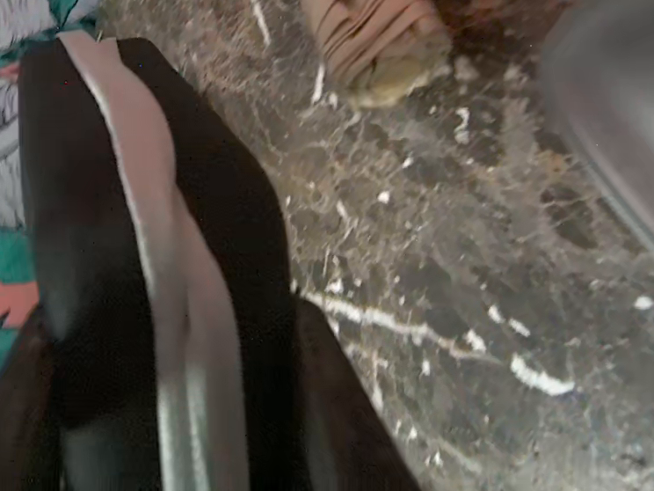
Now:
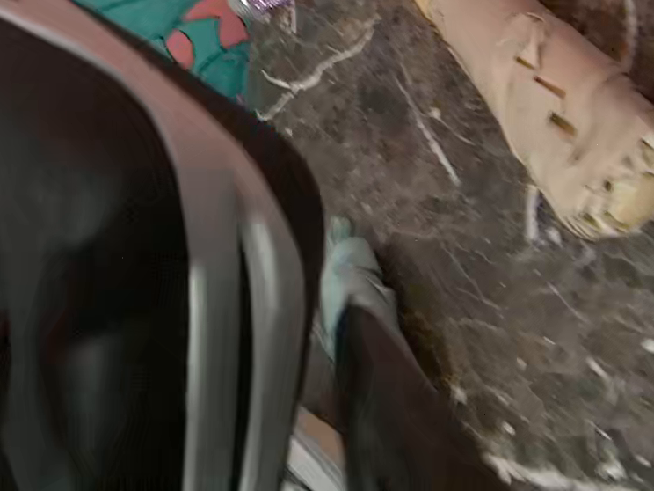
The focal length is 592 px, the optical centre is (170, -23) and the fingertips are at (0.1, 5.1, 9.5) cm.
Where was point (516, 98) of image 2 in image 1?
out of view
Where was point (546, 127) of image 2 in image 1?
[335, 5]
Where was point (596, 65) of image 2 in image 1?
out of view
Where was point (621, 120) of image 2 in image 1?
[397, 7]
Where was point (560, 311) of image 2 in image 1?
[324, 161]
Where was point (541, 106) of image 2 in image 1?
out of view
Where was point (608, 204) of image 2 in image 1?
[371, 79]
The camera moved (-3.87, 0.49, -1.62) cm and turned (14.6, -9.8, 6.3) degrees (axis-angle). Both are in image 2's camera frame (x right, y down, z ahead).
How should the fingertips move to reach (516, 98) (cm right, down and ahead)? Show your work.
In image 1: out of view, so can't triangulate
Depth ≈ 25.4 cm
Right of the camera ≈ 14.8 cm
Down from the camera ≈ 4.8 cm
From the fingertips = (right, down, depth) - fingertips = (14.8, 4.8, 25.4) - (0.1, 5.1, 9.5) = (14.7, -0.3, 15.9) cm
Between the fingers? no
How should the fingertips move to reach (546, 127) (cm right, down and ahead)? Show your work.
In image 1: (335, 5)
Lens distortion: small
With the camera's turn undone = (335, 5) rotated by (-14.6, 9.8, -6.3) degrees = (473, 142)
Disparity in x = 473 - 546 = -73 px
Pixels from centre = 473 - 170 = 303 px
Depth = (focal length × move right - pixels from centre × move ahead) / disparity = (592 × (-3.87) - 303 × (-1.62)) / (-73) = (-2291.04 - (-490.86)) / (-73) = -1800.18 / (-73) = 24.7 cm
Right of the camera ≈ 15.7 cm
Down from the camera ≈ 5.8 cm
From the fingertips = (right, down, depth) - fingertips = (15.7, 5.8, 24.7) - (0.1, 5.1, 9.5) = (15.6, 0.7, 15.2) cm
Between the fingers? no
